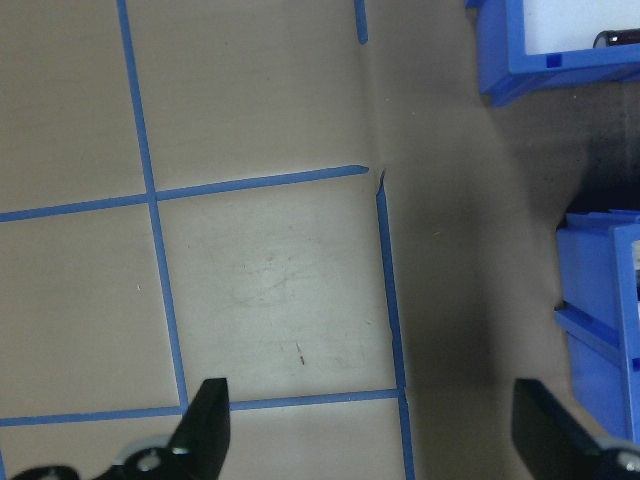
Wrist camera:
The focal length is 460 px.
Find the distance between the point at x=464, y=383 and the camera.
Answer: 477 mm
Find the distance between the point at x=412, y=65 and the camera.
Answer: 451 mm
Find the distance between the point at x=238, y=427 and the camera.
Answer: 510 mm
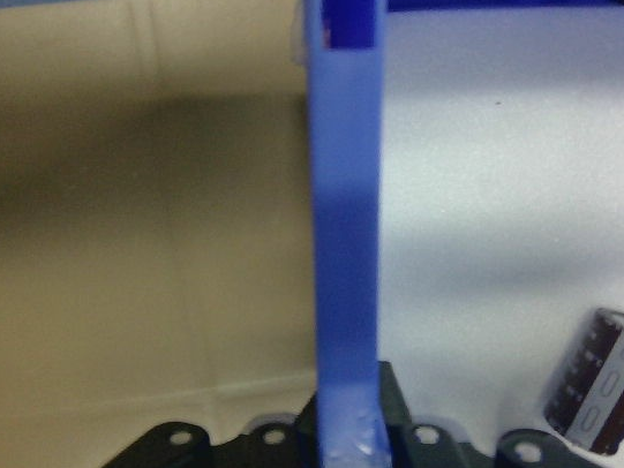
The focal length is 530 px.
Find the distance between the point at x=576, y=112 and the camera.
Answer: 196 mm
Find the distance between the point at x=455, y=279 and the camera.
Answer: 209 mm
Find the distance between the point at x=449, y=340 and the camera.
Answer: 216 mm
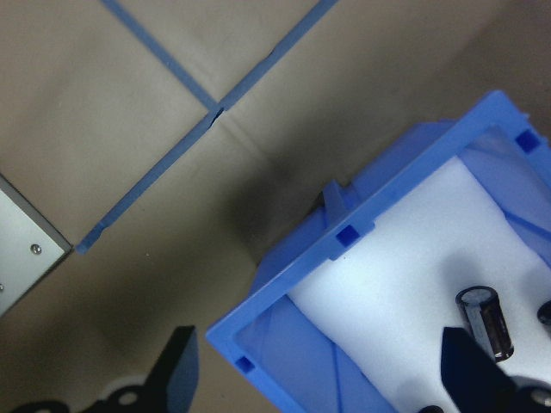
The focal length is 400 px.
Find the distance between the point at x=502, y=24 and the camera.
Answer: 300 mm
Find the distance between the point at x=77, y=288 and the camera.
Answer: 378 mm
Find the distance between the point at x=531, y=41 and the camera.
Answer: 301 mm
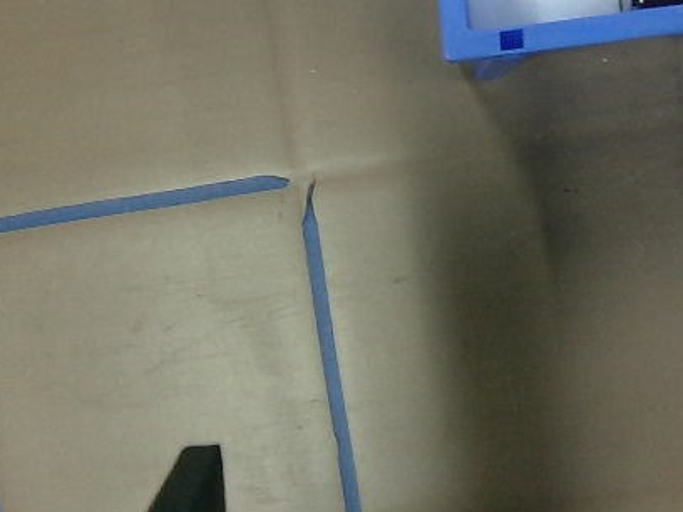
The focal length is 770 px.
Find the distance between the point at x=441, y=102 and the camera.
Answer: 466 mm
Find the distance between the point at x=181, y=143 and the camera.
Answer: 489 mm
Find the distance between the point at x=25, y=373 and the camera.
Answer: 522 mm
